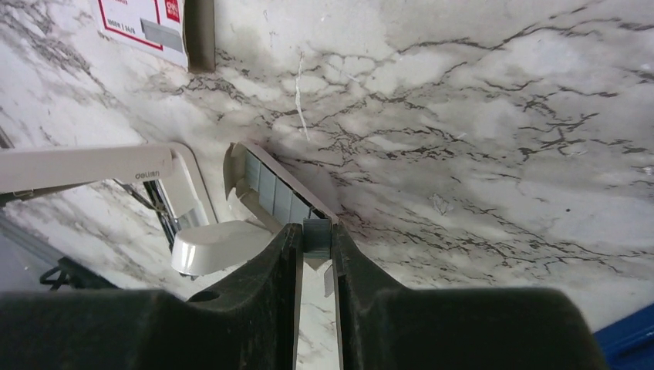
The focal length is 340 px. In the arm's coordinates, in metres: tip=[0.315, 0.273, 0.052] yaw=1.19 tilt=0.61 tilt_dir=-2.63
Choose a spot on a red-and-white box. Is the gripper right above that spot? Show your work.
Red-and-white box: pixel (153, 25)
Going straight down, the gripper lands at: (317, 229)
Error right in the image ≈ -0.100 m
Error up in the image ≈ 0.080 m
Image right, in the arm's axes = (cos(yaw), sin(yaw)) = (cos(1.19), sin(1.19)) = (0.372, 0.928)
Image up, in the arm's axes = (-sin(yaw), cos(yaw)) = (-0.928, 0.372)
Move = error right × image right + error up × image up = -0.100 × (0.372, 0.928) + 0.080 × (-0.928, 0.372) = (-0.111, -0.063) m
Target = tip + move = (0.315, 0.273) + (-0.111, -0.063) = (0.204, 0.210) m
Distance to move = √((-0.111)² + (-0.063)²) = 0.128 m
Lined up (within 0.02 m)? 0.128 ≥ 0.02, so no
